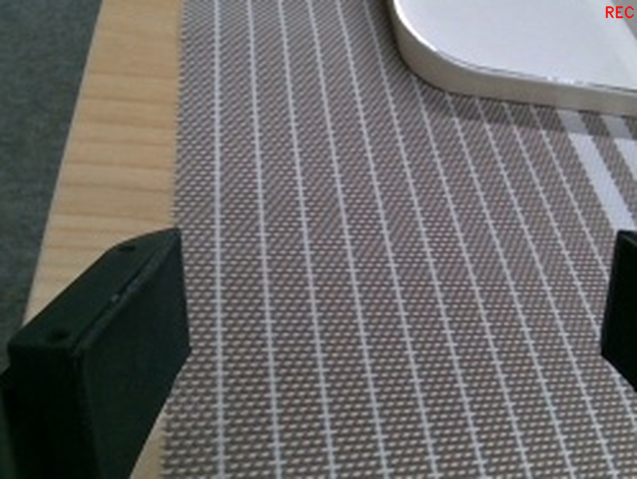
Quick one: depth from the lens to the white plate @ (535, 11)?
26.9 centimeters
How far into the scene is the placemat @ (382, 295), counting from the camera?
15.9 centimeters
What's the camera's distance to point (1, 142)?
93.7 centimeters
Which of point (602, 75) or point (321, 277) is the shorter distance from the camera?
point (321, 277)
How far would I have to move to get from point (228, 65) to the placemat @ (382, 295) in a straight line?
10.1 centimeters
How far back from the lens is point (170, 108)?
18.2 centimeters
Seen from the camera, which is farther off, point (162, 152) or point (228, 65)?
point (228, 65)
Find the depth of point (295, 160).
18.1 centimeters
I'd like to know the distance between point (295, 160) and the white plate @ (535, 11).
17.0 centimeters
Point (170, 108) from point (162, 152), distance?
1.9 centimeters
